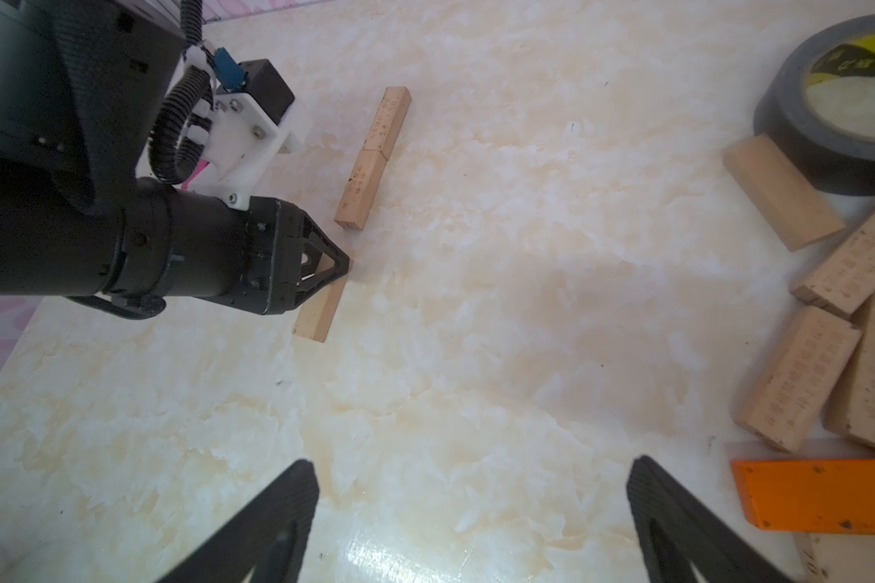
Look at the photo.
Say the grey tape roll is blown leftward. Does it drift toward the middle or the edge of the image?
The middle.
For someone facing the lens head-on, which arm, left or right, could reach the orange block at column 846, row 496 without crossing their body?
Left.
Would packing the grey tape roll away shrink the tally of items left of the gripper in the camera's view?
No.
